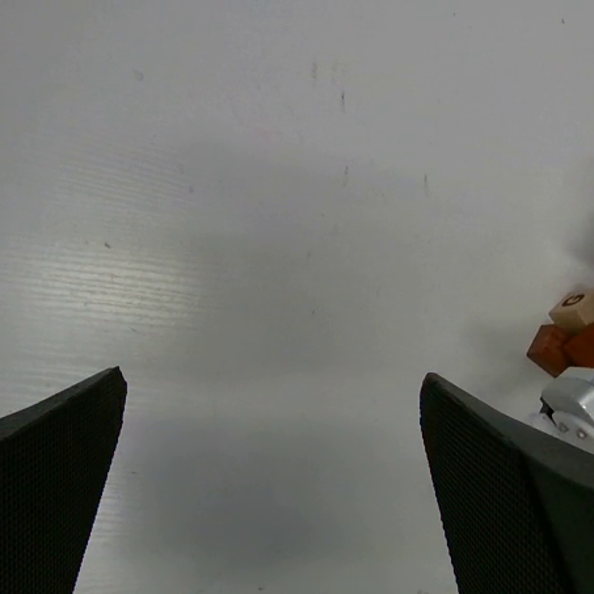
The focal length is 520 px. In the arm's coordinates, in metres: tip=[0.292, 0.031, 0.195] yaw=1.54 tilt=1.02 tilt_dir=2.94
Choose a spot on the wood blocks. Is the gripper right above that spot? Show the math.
Wood blocks: pixel (585, 311)
Spot straight below the gripper: (205, 377)
Error right in the picture ≈ 0.277 m
Error up in the picture ≈ 0.051 m
Picture right, in the arm's axes = (cos(yaw), sin(yaw)) = (cos(1.54), sin(1.54)) = (0.031, 1.000)
Picture up, in the arm's axes = (-sin(yaw), cos(yaw)) = (-1.000, 0.031)
Move = error right * picture right + error up * picture up = 0.277 * (0.031, 1.000) + 0.051 * (-1.000, 0.031) = (-0.042, 0.279) m
Target = tip + move = (0.292, 0.031) + (-0.042, 0.279) = (0.250, 0.310) m
Length of the move = sqrt((-0.042)^2 + 0.279^2) = 0.282 m
Lined up (within 0.02 m)? 0.282 >= 0.02, so no
